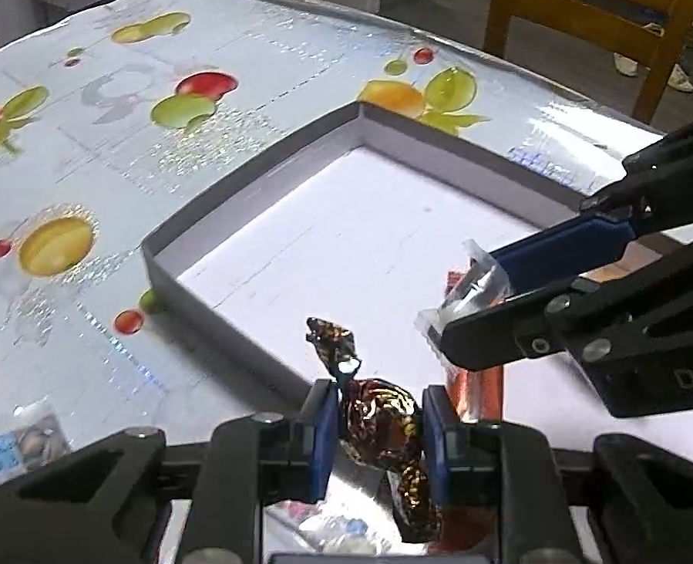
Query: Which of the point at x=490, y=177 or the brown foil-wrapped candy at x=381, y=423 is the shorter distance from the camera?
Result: brown foil-wrapped candy at x=381, y=423
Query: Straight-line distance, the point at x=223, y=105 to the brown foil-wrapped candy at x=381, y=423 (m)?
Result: 0.365
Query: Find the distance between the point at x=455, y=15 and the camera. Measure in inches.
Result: 95.4
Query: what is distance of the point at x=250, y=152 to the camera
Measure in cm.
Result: 40.4
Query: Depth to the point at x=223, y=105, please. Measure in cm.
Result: 44.7
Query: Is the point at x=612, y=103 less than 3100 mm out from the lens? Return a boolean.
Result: true
